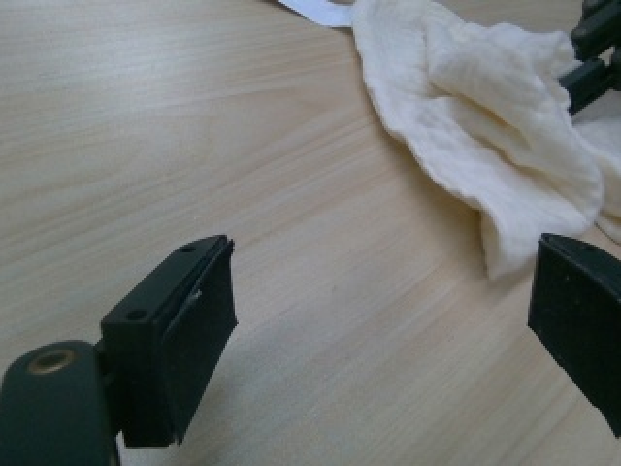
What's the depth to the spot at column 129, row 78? 19.0 cm
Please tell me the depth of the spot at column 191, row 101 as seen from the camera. 19.0 cm
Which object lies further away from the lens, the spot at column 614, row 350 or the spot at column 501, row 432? the spot at column 501, row 432
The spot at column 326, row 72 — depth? 22.2 cm
